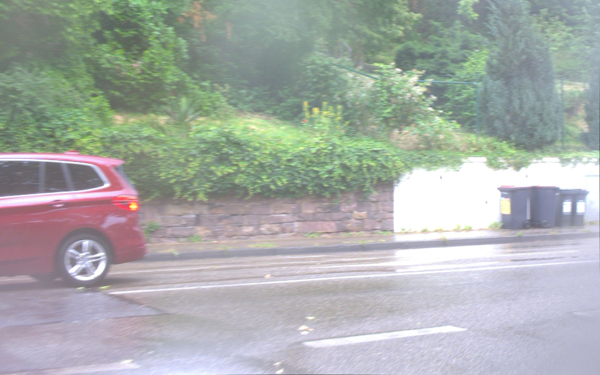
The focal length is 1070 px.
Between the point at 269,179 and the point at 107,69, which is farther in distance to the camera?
the point at 107,69

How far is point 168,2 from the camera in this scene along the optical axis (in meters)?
25.7

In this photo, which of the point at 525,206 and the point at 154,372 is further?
the point at 525,206

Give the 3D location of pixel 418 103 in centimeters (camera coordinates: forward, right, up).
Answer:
(2486, 280, 184)

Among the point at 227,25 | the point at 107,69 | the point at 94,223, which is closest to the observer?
the point at 94,223

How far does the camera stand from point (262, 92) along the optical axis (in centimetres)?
2785

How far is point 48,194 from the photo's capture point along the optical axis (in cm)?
1224

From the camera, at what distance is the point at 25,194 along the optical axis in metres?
12.1

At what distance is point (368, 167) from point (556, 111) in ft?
20.7

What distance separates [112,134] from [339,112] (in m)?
6.81

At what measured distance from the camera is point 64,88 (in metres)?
21.2

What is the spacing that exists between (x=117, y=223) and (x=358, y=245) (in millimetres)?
9113

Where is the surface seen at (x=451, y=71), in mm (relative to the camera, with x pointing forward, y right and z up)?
(33098, 4751, 3435)

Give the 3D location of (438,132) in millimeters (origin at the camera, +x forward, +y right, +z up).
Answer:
(24853, 3253, 1188)

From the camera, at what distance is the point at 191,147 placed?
69.9 feet

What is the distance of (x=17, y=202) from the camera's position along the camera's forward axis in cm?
1215

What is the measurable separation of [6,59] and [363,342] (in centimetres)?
1570

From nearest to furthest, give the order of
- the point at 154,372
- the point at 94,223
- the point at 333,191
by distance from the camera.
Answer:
the point at 154,372 < the point at 94,223 < the point at 333,191

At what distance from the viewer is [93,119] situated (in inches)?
800

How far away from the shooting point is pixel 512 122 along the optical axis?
26423 millimetres

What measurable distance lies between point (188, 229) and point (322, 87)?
718cm

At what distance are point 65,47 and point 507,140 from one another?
1088cm

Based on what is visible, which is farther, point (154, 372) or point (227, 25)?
point (227, 25)
